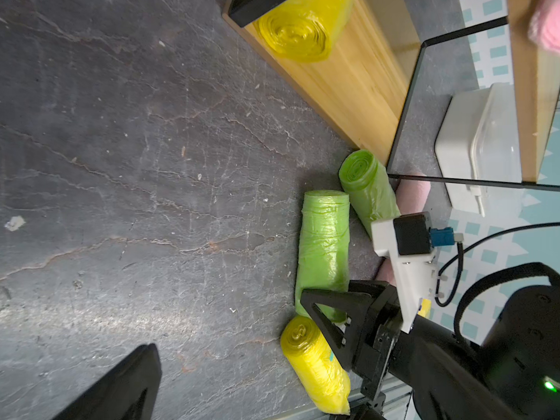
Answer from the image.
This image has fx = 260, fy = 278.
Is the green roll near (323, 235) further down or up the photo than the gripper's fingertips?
up
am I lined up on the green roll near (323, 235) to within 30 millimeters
no
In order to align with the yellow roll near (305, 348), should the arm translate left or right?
right
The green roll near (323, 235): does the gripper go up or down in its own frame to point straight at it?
down
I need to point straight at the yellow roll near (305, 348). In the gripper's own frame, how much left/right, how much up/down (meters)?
right 0.025 meters; down 0.151 meters
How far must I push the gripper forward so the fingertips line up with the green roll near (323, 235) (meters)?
approx. 0.162 meters
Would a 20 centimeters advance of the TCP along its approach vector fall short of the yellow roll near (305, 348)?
no
